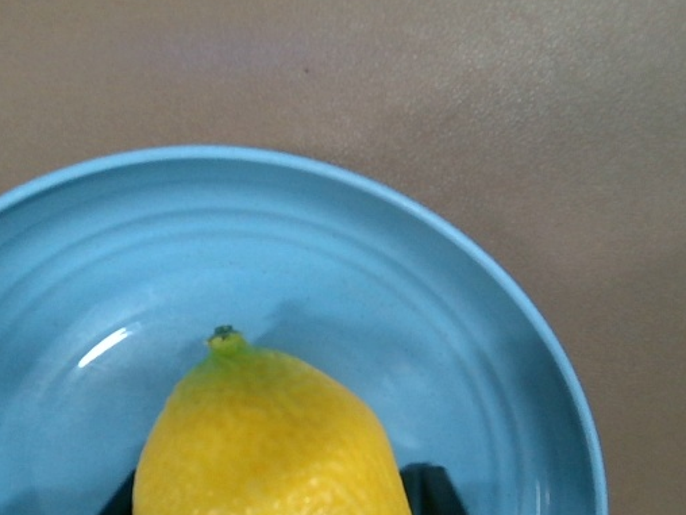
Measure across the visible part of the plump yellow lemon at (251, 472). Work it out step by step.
Real size ≈ 5.2 cm
Edge pixels: (137, 472), (397, 472)
Size in pixels = 397 - 137 = 260 px
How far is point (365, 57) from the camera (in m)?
0.14
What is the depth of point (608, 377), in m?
0.15
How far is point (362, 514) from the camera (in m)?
0.10
